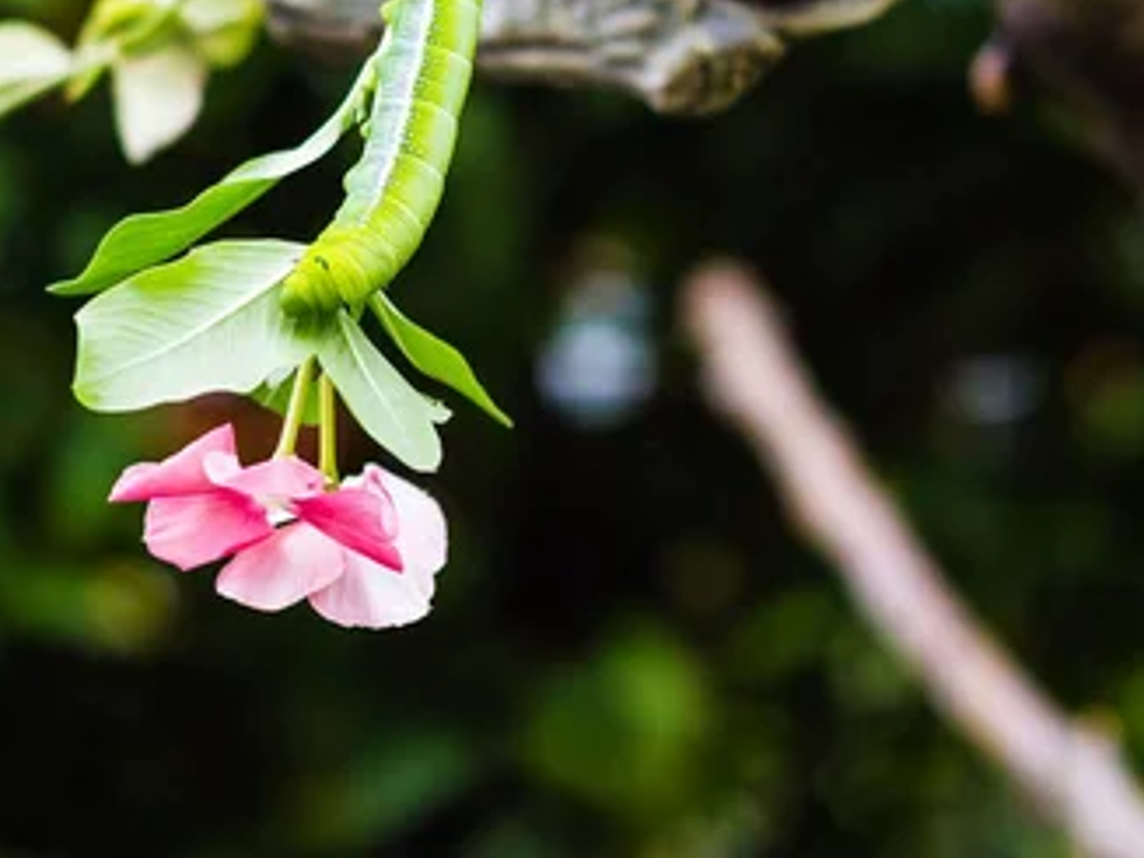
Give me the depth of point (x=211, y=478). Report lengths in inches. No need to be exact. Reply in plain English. About 19 in.
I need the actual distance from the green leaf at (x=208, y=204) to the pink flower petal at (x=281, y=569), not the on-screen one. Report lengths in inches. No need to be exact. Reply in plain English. It comes to 2 in.
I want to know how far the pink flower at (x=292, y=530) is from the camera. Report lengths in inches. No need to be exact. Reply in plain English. Its depth is about 19 in.
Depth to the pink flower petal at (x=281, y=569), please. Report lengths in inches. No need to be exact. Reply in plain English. Estimated at 19 in.
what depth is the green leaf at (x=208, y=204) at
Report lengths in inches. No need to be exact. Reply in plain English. Depth: 19 in.
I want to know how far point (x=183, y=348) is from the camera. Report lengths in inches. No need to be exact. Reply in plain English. Roughly 18 in.
